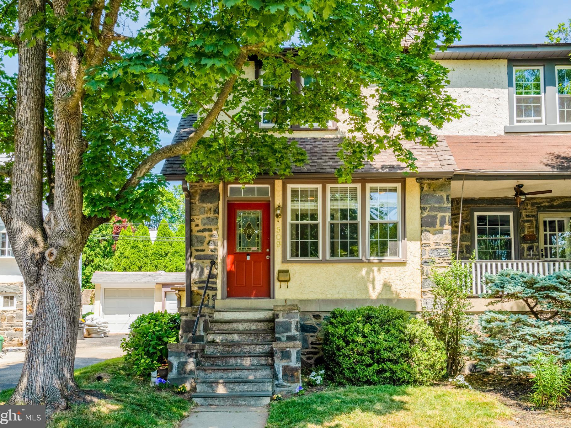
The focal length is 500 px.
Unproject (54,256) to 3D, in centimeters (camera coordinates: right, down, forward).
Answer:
(-304, 57, 663)

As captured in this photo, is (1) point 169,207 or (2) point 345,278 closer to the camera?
(2) point 345,278

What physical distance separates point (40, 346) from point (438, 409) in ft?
17.7

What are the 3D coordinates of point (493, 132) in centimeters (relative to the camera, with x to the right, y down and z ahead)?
(482, -190, 1144)

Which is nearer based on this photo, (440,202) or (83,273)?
(440,202)

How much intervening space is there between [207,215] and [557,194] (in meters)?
8.09

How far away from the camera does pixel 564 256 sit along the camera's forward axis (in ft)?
38.4

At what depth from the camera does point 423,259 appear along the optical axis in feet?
33.1

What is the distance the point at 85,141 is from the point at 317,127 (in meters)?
5.16

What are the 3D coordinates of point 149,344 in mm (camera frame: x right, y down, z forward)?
(-2497, 2393, 9194)

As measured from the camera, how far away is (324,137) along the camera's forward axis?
1087 cm

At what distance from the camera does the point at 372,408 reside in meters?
6.94

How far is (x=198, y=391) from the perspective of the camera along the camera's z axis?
319 inches

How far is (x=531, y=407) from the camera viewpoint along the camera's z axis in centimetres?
713

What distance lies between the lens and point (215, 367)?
8.41 meters

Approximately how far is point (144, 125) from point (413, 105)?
507 cm

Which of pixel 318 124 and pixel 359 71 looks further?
pixel 318 124

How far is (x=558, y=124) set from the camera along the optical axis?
11.3 m

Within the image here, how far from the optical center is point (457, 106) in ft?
25.1

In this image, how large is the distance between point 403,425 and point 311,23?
563 cm

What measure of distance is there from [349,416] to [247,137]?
540 centimetres

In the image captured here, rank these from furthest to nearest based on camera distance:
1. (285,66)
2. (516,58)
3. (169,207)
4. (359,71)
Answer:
(169,207) → (516,58) → (285,66) → (359,71)

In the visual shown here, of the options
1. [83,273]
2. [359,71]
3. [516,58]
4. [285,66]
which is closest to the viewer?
[359,71]
